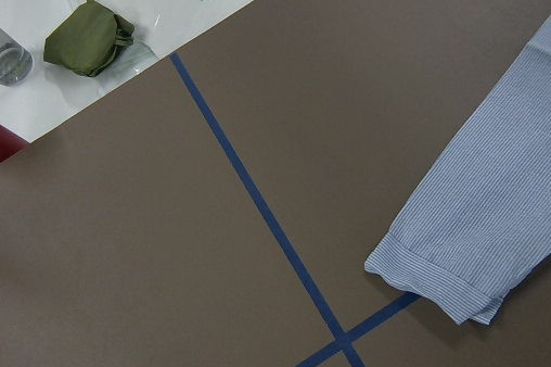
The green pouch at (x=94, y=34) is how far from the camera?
74.5 cm.

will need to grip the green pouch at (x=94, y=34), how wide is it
10.7 cm.

